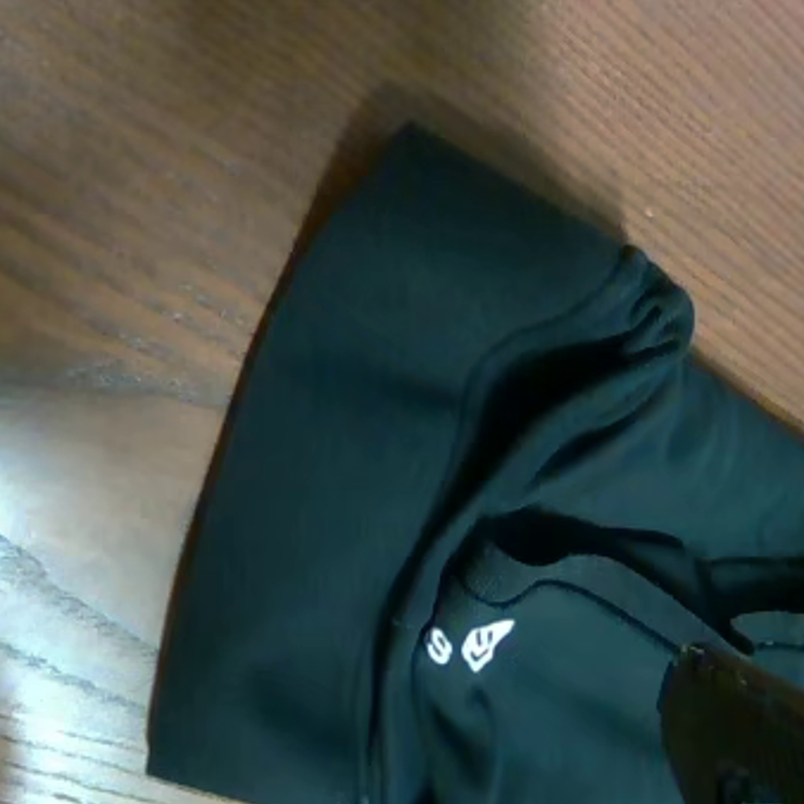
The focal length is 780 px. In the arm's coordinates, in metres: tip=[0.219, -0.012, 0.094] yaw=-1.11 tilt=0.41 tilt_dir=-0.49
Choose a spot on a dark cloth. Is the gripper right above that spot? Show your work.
Dark cloth: pixel (495, 465)
Where the gripper would land: (153, 461)
Offset right in the image ≈ 0.093 m
Offset up in the image ≈ -0.007 m
Image right, in the arm's axes = (cos(yaw), sin(yaw)) = (cos(-1.11), sin(-1.11)) = (0.445, -0.896)
Image up, in the arm's axes = (-sin(yaw), cos(yaw)) = (0.896, 0.445)
Move = offset right * image right + offset up * image up = 0.093 * (0.445, -0.896) + (-0.007) * (0.896, 0.445) = (0.035, -0.086) m
New position = tip + move = (0.219, -0.012) + (0.035, -0.086) = (0.254, -0.098) m
Distance to move = sqrt(0.035^2 + (-0.086)^2) = 0.093 m
Lined up (within 0.02 m)? 0.093 >= 0.02, so no
